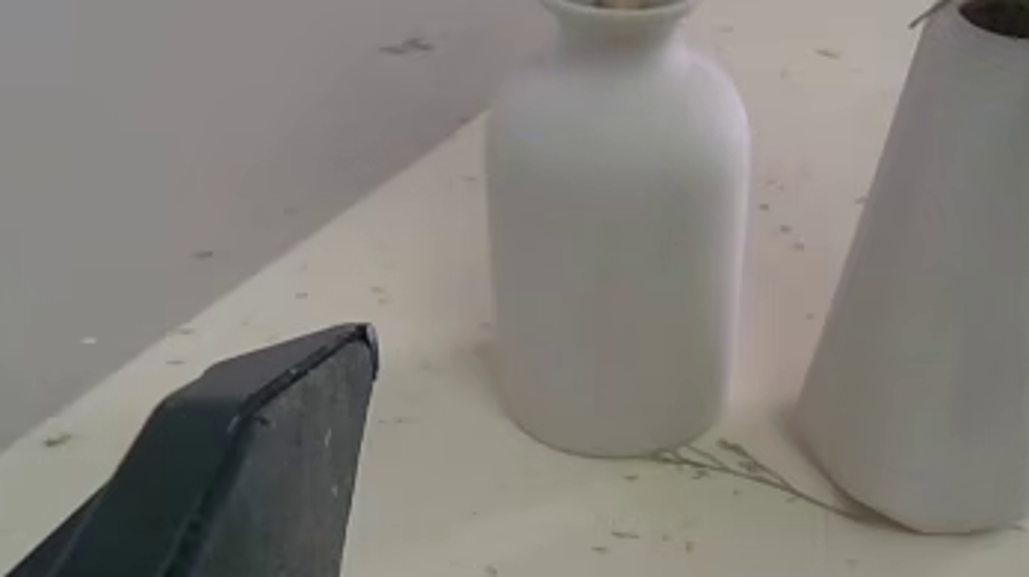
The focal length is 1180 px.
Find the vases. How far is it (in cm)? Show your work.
Pixel: (616, 244)
Edges: (489, 208), (749, 208)
Apparent size = 749 − 489 = 260 px
True size ≈ 7.6 cm
Depth = focal length × true size / apparent size = 1180 × 7.6 / 260 = 34.5 cm
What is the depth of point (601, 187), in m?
0.308
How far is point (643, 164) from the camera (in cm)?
31.0
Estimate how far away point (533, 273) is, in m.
0.321
